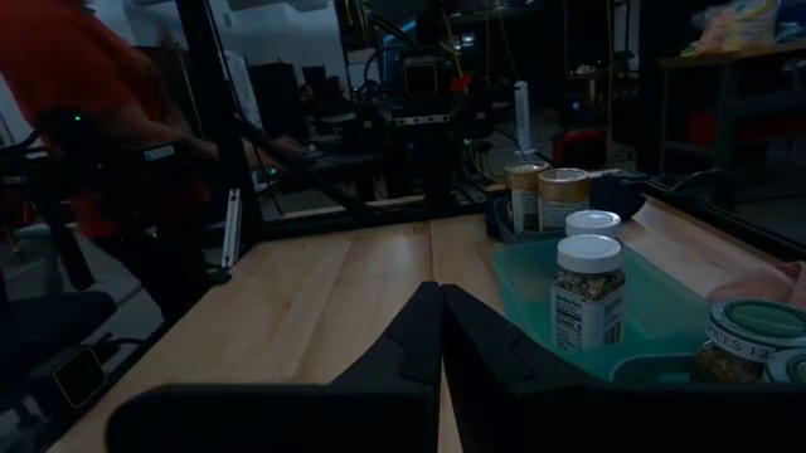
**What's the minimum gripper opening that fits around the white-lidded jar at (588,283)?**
5.0 cm or so.

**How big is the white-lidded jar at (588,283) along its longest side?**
I make the white-lidded jar at (588,283) about 8.7 cm.

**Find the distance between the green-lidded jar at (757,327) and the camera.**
18.5 cm or so.

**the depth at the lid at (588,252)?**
About 29.6 cm from the camera.

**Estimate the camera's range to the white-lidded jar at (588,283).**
Somewhere near 29.5 cm.

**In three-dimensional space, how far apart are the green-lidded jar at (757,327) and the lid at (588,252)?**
Looks like 11.8 cm.

